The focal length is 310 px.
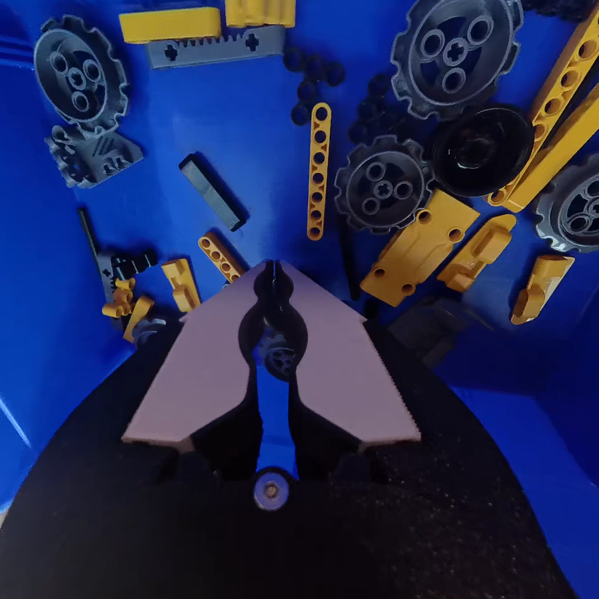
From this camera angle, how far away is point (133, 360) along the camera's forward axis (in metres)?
0.080

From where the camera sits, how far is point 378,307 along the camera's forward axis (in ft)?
0.565

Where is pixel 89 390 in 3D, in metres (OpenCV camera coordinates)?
(-0.130, 0.056, 0.183)

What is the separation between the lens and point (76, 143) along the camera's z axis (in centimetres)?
13.7

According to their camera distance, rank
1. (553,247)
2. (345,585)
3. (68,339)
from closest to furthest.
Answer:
(345,585) → (553,247) → (68,339)

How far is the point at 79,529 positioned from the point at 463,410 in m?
0.078

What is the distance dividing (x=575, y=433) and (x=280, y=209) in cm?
18.5

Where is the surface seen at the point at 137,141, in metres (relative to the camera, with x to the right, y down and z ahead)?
(-0.077, -0.075, 0.139)

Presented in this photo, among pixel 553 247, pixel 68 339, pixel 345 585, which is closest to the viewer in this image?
pixel 345 585

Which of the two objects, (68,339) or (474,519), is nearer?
(474,519)

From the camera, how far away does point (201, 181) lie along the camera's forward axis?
139 mm

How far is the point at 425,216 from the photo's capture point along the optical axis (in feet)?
0.469

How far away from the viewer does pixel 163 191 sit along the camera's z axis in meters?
0.151

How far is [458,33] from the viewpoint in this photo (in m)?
0.109

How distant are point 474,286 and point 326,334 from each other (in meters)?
0.107

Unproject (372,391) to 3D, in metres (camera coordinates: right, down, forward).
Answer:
(0.017, 0.022, 0.076)

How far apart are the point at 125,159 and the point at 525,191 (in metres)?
0.173

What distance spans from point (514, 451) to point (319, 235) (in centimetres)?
14.9

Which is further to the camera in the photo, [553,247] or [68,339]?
[68,339]

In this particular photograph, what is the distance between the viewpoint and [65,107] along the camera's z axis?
124 mm

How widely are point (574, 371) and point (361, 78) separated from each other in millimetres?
173

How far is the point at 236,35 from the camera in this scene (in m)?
0.111
